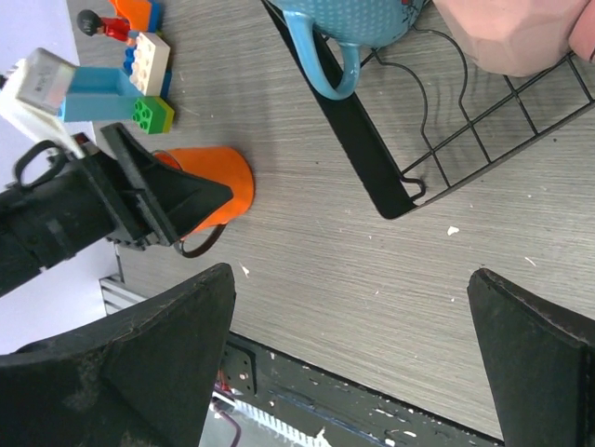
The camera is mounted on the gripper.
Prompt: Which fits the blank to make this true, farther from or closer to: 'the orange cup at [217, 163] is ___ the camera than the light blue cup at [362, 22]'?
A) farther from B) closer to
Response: A)

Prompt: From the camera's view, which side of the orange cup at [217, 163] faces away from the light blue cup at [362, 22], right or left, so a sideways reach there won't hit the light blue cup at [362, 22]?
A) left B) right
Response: A)

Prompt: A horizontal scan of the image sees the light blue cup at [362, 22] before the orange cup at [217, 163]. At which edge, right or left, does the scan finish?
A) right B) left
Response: B)

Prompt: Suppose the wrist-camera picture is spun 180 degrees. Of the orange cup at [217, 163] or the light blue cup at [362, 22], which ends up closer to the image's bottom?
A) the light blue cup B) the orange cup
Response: A)

